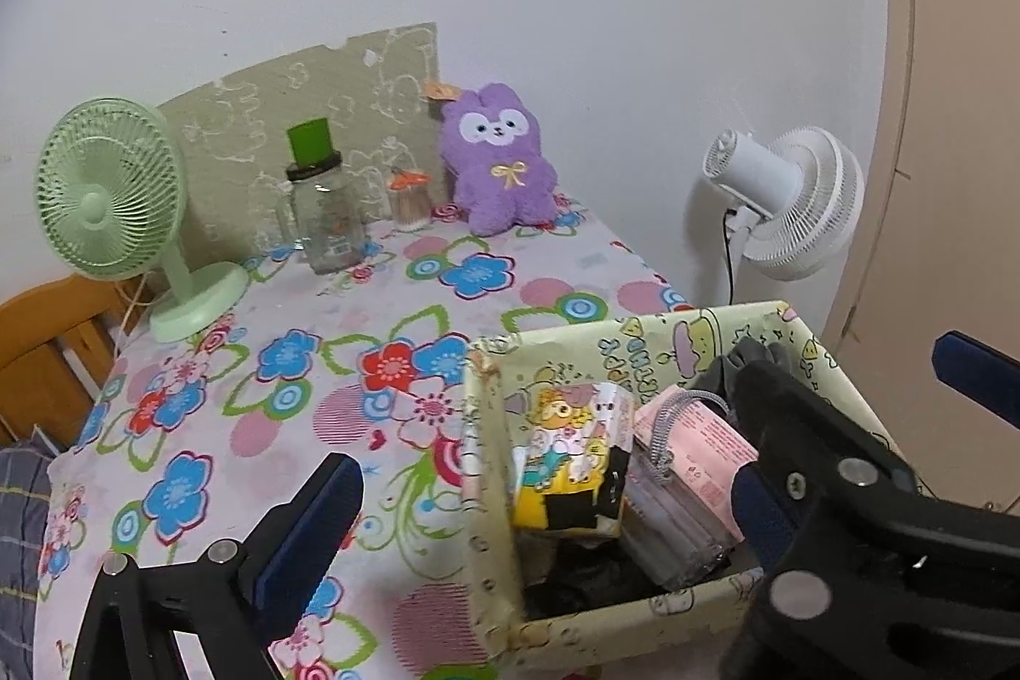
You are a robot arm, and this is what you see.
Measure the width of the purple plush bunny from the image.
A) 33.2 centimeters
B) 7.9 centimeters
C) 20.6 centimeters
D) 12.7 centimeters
D
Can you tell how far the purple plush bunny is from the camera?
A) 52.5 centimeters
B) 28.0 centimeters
A
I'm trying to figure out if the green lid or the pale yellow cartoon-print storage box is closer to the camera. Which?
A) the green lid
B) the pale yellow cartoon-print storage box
B
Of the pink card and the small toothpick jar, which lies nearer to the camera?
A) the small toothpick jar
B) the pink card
B
